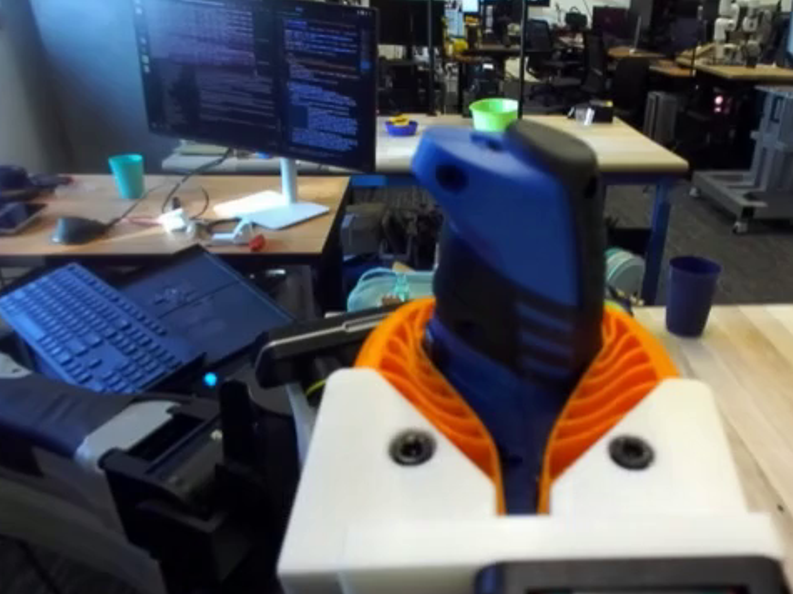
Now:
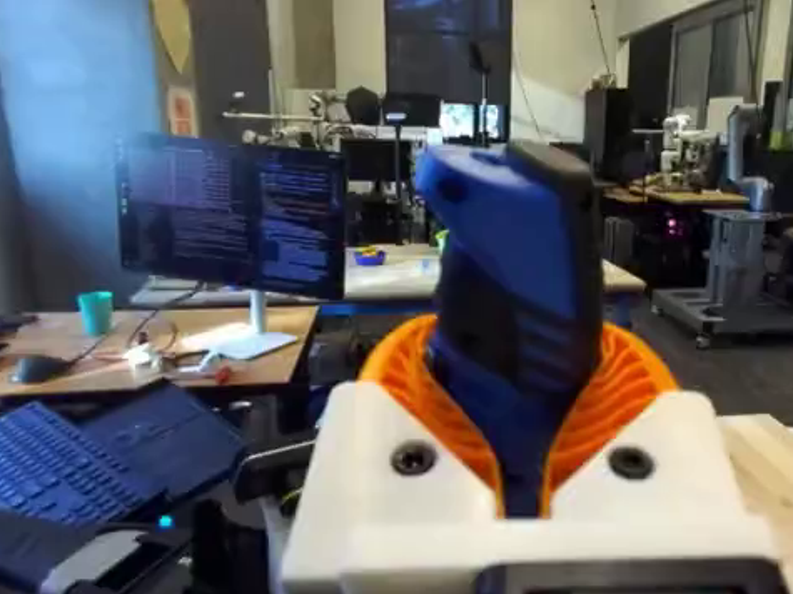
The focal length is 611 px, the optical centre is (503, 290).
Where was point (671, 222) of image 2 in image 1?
[719, 99]
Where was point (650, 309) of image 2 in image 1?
[688, 192]
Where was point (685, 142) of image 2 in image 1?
[743, 9]
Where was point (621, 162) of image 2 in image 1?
[670, 29]
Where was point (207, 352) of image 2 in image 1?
[240, 220]
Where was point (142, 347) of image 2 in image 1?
[176, 213]
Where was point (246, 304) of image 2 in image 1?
[276, 172]
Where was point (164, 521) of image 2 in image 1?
[209, 379]
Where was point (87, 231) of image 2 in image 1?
[113, 90]
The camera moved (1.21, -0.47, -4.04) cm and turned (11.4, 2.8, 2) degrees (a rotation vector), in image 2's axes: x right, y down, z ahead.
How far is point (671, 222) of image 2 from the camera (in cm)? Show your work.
Same point in image 1: (719, 99)
Lens distortion: small
Corrected for the turn = (719, 99) rotated by (-11.4, -2.8, -2) degrees = (673, 222)
Parallax in x = 673 - 671 = 2 px, too small to triangulate
Depth ≈ 516.5 cm
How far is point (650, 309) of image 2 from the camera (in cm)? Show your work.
Same point in image 1: (688, 192)
Lens distortion: small
Corrected for the turn = (688, 192) rotated by (-11.4, -2.8, -2) degrees = (652, 309)
Parallax in x = 652 - 650 = 2 px, too small to triangulate
Depth ≈ 491.3 cm
